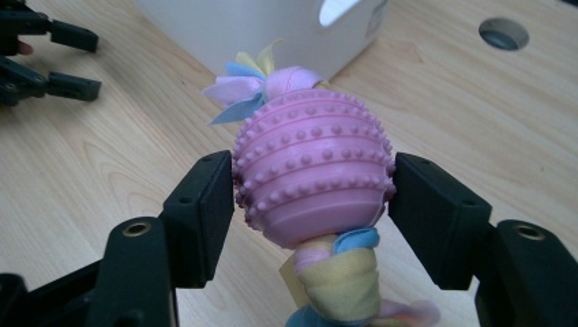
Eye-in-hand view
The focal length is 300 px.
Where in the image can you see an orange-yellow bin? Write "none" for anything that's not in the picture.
none

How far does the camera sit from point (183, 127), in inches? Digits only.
10.9

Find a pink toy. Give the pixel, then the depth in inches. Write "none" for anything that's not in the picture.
(314, 179), 3.0in

